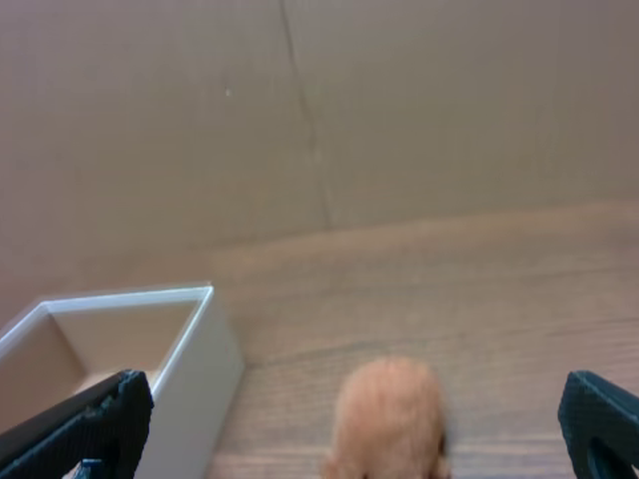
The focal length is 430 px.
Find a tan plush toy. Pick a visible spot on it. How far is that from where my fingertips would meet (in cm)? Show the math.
Where the fingertips would meet: pixel (347, 396), depth ≈ 9.5 cm
Tan plush toy: pixel (389, 407), depth ≈ 27.5 cm
Ahead = object depth − fingertip depth = 27.5 − 9.5 = 18.0 cm
Right of the fingertips ≈ 2.6 cm
Down from the fingertips ≈ 7.4 cm
Straight-line distance = √(ahead² + right² + down²) = √(18.0² + 2.6² + 7.4²) = 19.6 cm
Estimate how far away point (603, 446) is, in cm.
8.0
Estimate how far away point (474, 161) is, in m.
0.606
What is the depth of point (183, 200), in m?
0.665
